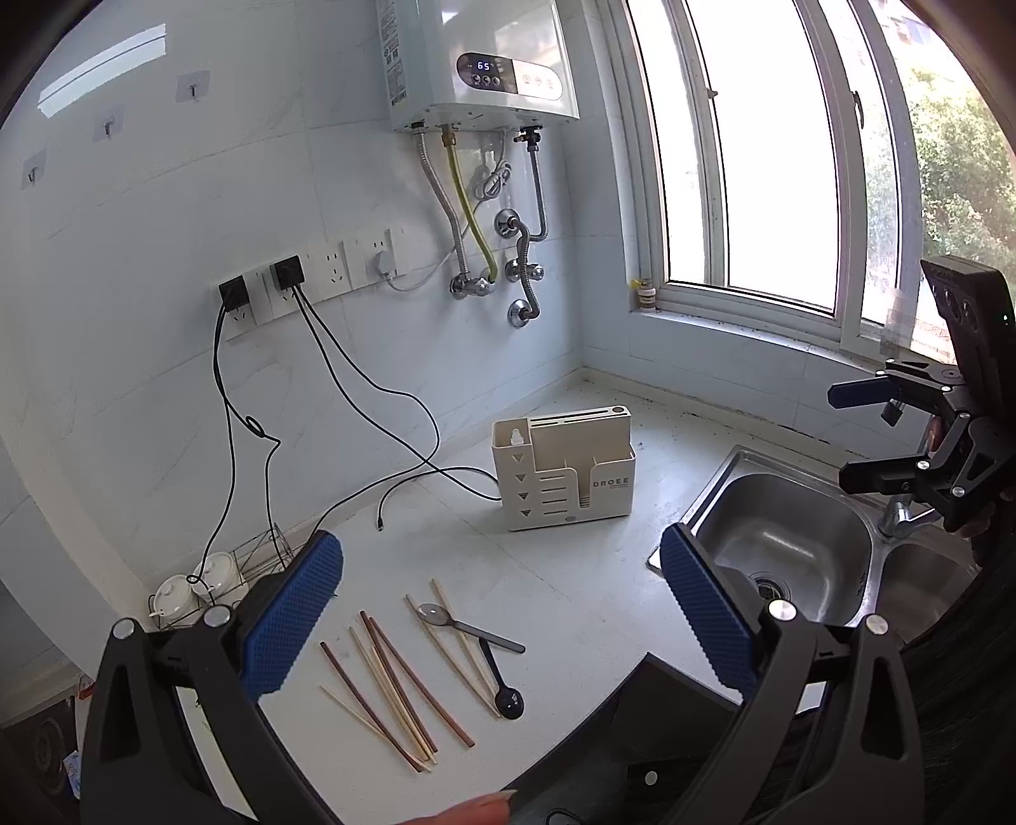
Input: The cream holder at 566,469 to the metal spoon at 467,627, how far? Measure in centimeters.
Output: 26.6cm
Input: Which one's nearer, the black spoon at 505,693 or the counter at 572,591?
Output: the black spoon
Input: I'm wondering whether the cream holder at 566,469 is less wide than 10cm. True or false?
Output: false
